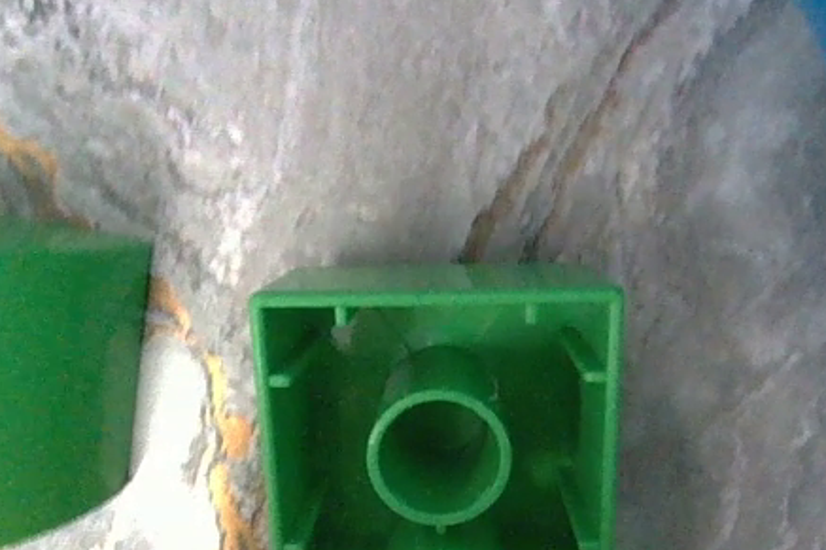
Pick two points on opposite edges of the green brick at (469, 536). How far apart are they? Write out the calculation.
True size ≈ 3.1 cm
Edges: (273, 536), (611, 536)
Size in the image = 611 − 273 = 338 px
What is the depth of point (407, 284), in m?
0.068
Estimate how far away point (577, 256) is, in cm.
8.3
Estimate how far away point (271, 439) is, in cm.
6.7
